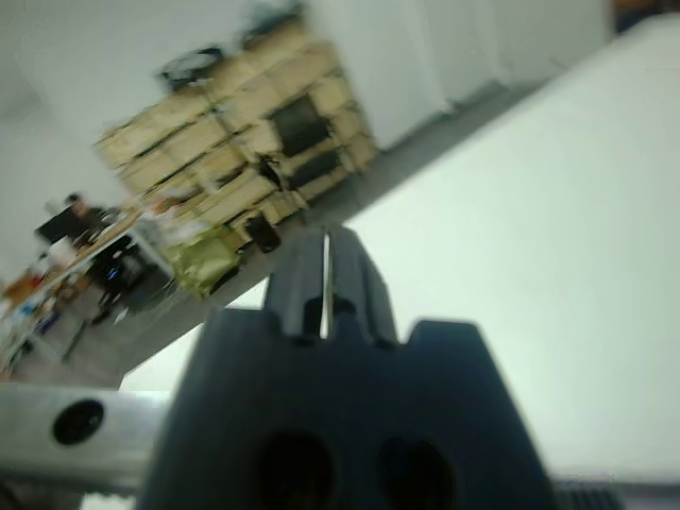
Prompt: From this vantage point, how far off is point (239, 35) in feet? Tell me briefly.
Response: Somewhere near 9.2 feet.

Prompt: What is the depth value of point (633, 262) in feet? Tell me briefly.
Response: Estimated at 0.9 feet.

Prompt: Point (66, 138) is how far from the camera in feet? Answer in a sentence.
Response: Its depth is about 10.8 feet.

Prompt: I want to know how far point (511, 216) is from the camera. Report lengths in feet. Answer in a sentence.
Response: Point (511, 216) sits about 1.3 feet away.

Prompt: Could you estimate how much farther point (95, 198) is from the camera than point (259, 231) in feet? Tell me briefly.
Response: Roughly 2.7 feet.

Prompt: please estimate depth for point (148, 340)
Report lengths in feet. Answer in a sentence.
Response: Point (148, 340) sits about 9.0 feet away.

